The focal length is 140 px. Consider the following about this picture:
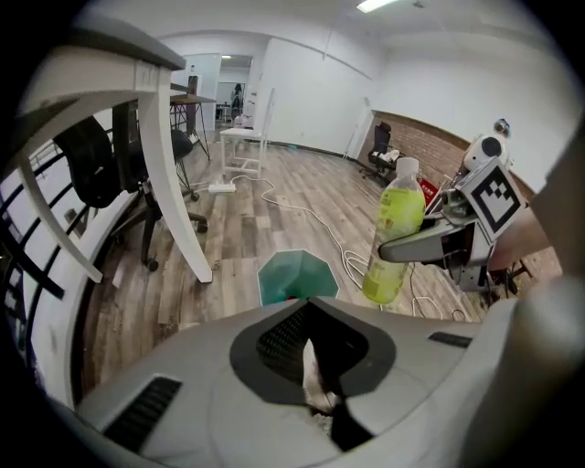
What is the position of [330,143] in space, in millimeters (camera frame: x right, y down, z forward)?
(612, -2046, 2915)

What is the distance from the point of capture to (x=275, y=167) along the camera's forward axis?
164.5 cm

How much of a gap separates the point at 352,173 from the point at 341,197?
1.276 meters

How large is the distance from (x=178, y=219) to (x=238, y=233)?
0.479 metres

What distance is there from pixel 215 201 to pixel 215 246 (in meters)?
0.437

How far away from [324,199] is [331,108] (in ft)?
8.240

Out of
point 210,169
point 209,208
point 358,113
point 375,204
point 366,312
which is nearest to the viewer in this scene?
point 366,312

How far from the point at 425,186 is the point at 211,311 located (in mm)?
2843

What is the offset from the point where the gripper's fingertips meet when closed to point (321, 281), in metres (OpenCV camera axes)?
(0.049, 0.119, 0.337)

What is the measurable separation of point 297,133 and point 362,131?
5.318ft

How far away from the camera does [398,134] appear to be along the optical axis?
84.32 inches

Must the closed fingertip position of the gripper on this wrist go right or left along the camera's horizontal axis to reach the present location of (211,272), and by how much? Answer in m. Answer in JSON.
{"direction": "left", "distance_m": 0.423}

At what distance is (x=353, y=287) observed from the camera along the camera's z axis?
694 mm

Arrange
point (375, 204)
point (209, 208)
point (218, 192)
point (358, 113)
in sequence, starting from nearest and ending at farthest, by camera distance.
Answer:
point (209, 208), point (218, 192), point (375, 204), point (358, 113)

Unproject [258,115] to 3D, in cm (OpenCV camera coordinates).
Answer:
(-86.5, -216.8, 208.6)

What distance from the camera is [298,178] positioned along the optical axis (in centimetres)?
155.1

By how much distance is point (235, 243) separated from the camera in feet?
2.330

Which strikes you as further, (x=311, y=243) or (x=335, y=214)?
(x=335, y=214)

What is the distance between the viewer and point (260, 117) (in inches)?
83.75

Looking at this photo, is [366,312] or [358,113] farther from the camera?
[358,113]

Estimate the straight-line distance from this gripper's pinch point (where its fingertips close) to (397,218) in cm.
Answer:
13.8

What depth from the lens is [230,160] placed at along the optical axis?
5.038 feet

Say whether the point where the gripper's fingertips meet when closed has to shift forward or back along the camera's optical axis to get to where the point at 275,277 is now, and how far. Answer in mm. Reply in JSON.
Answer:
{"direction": "forward", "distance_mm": 350}

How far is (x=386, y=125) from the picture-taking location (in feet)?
6.681

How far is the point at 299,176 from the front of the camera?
159.5 cm

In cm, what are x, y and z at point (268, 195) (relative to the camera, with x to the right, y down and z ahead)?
(-30.7, -30.6, 114.0)

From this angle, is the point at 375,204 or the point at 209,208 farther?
the point at 375,204
